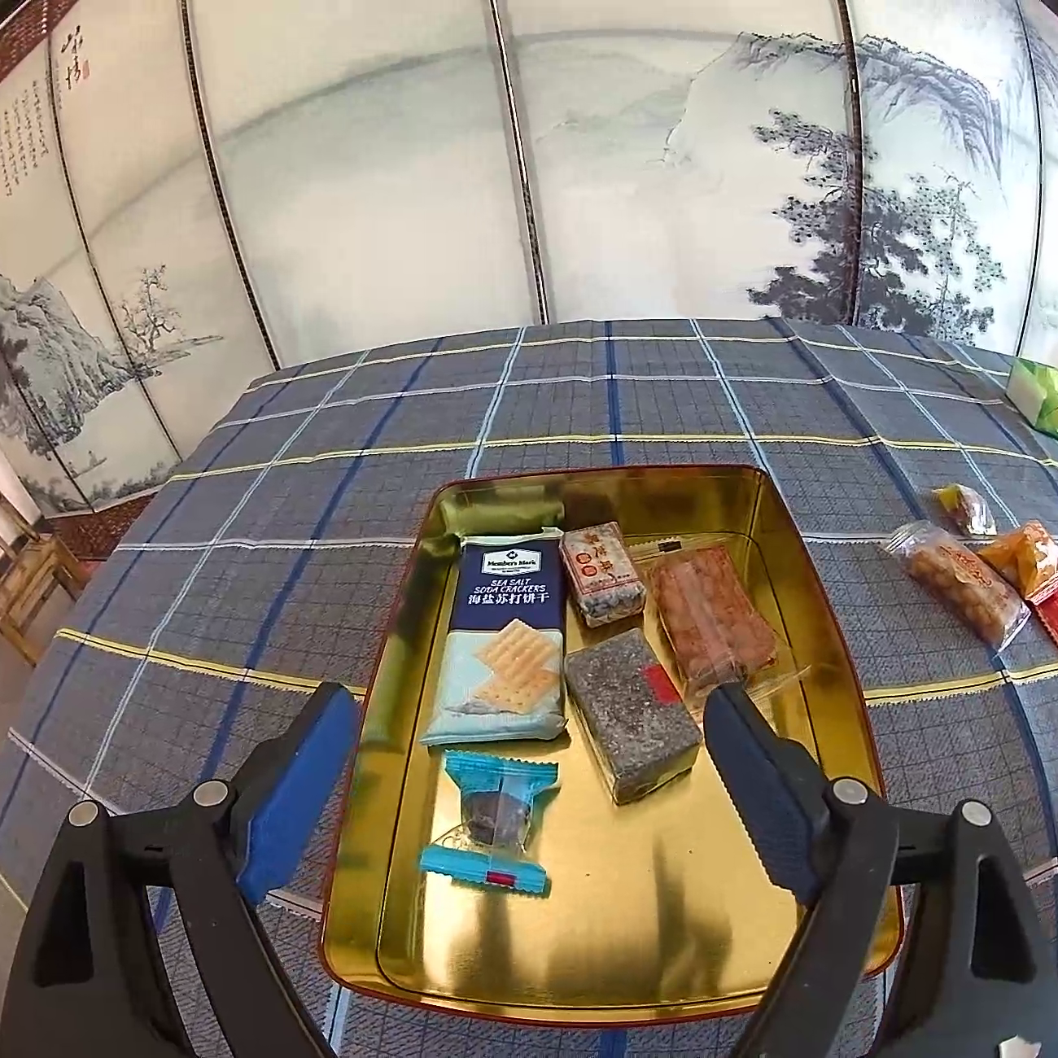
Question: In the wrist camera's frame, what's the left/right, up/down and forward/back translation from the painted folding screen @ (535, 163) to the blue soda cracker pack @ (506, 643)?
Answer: 1.7 centimetres to the left, 58.5 centimetres down, 31.9 centimetres back.

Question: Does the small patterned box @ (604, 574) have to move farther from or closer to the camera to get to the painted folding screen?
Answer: Farther.

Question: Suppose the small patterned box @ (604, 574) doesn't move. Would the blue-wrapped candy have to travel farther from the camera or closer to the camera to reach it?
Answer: Farther.

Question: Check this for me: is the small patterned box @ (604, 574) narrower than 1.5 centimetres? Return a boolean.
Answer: False

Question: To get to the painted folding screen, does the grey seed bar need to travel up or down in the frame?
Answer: Up.

